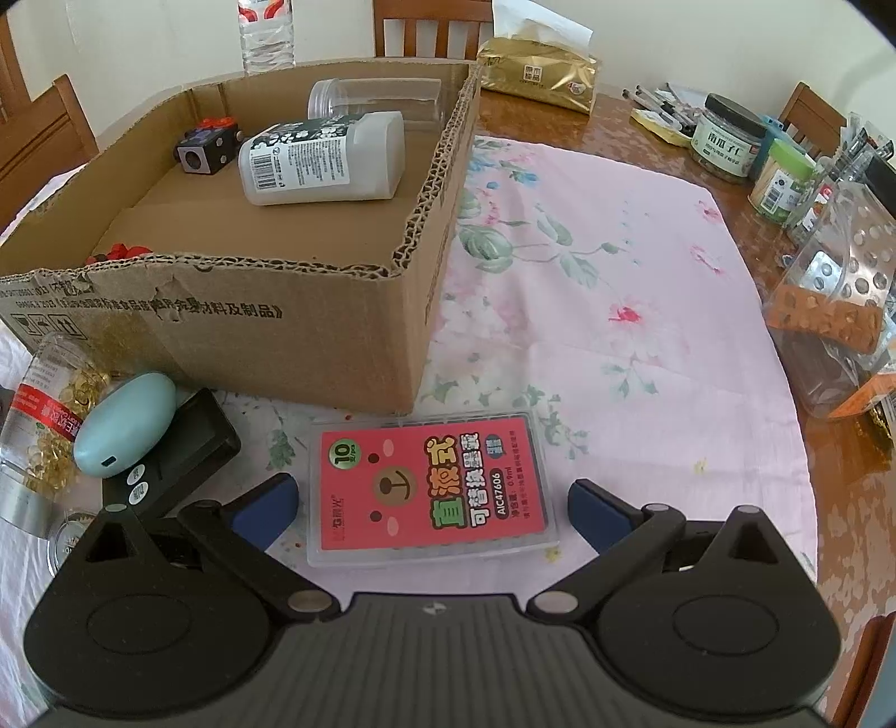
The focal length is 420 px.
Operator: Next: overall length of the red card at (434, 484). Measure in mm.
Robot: 78 mm.
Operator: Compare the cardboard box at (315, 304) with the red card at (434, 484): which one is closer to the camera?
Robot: The cardboard box.
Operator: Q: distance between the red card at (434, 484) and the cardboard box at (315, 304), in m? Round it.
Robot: 0.07 m.
